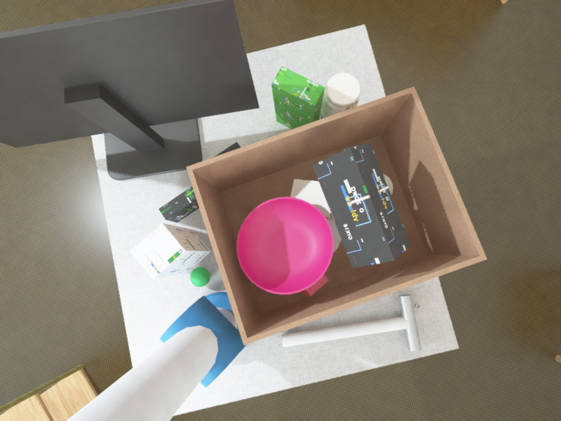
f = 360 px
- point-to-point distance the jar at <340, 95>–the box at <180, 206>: 38.4 cm
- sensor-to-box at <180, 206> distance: 72.8 cm
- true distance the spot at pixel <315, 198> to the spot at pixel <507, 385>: 151.8 cm
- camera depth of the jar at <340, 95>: 66.2 cm
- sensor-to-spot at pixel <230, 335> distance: 60.3 cm
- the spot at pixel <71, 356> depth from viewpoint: 164.8 cm
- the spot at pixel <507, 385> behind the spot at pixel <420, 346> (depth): 83.0 cm
